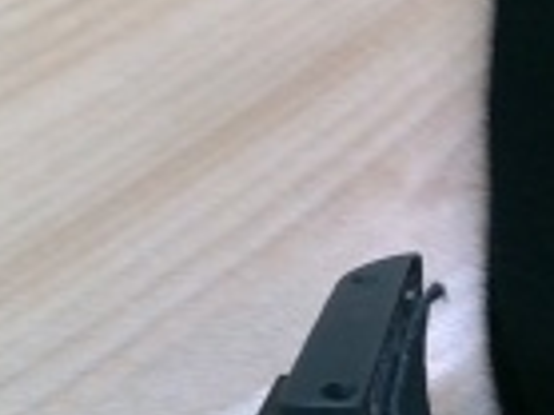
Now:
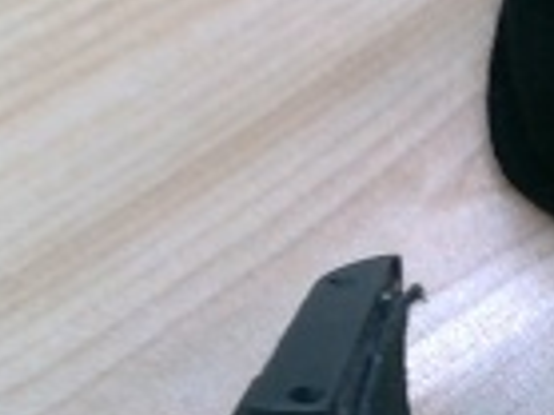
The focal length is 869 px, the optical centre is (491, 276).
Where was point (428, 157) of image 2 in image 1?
[410, 153]
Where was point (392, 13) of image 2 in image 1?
[375, 5]
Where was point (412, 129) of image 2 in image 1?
[394, 124]
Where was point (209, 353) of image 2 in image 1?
[190, 351]
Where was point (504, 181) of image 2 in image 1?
[487, 176]
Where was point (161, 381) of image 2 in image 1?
[142, 379]
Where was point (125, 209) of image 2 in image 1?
[105, 205]
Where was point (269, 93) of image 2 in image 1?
[250, 87]
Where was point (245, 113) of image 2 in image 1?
[226, 108]
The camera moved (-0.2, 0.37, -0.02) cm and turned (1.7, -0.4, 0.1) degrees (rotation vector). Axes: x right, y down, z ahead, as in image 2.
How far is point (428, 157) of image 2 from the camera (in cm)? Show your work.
Match in image 1: (410, 153)
Lens distortion: small
With the camera's turn undone = (410, 153) rotated by (-1.7, 0.4, -0.1) degrees = (416, 179)
Disparity in y = 179 - 157 = 22 px
Pixels from centre = 179 - 276 = -97 px
Depth = (focal length · move down - pixels from centre · move ahead) / disparity = (869 · 0.37 - (-97) · (-0.02)) / 22 = (321.53 - 1.94) / 22 = 319.59 / 22 = 14.5 cm
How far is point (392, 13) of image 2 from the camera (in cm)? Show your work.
Match in image 1: (375, 5)
Lens distortion: small
With the camera's turn undone = (375, 5) rotated by (-1.7, 0.4, -0.1) degrees = (382, 33)
Disparity in y = 33 - 13 = 20 px
Pixels from centre = 33 - 276 = -243 px
Depth = (focal length · move down - pixels from centre · move ahead) / disparity = (869 · 0.37 - (-243) · (-0.02)) / 20 = (321.53 - 4.86) / 20 = 316.67 / 20 = 15.8 cm
